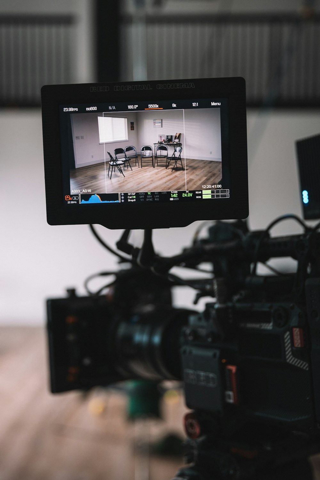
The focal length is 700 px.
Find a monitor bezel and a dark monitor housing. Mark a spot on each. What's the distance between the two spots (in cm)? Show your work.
Monitor bezel: at (149, 209), depth ≈ 64.2 cm
Dark monitor housing: at (145, 166), depth ≈ 64.2 cm
Gap across the image ≈ 3.9 cm
Depth gap = 64.2 − 64.2 = 0.0 cm
Distance = √(gap across the image² + depth gap²) = √(3.9² + 0.0²) = 3.9 cm
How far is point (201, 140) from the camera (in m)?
0.635
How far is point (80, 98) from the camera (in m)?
0.634
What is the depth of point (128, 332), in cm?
91.4
